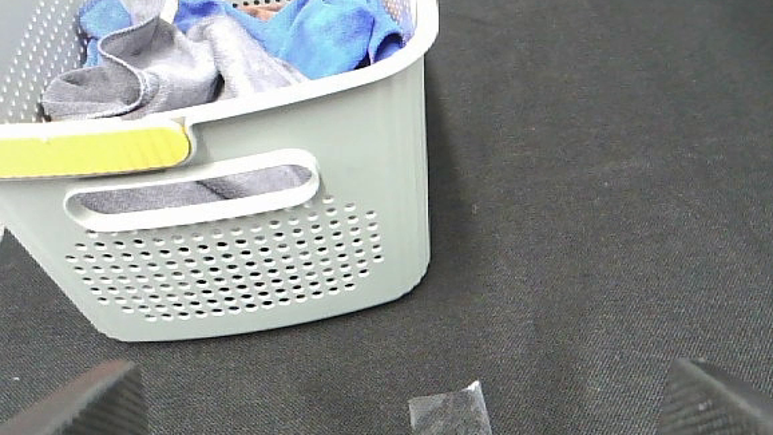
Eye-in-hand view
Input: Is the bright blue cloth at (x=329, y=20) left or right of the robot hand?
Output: left
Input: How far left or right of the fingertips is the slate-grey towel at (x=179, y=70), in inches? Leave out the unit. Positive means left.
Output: +5.7
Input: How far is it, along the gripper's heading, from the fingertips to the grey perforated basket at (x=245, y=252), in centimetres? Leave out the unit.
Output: 23.4
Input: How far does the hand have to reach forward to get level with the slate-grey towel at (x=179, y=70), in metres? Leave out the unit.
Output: 0.353
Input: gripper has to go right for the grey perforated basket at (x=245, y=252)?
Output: no
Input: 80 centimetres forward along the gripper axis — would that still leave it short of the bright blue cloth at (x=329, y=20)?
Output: no
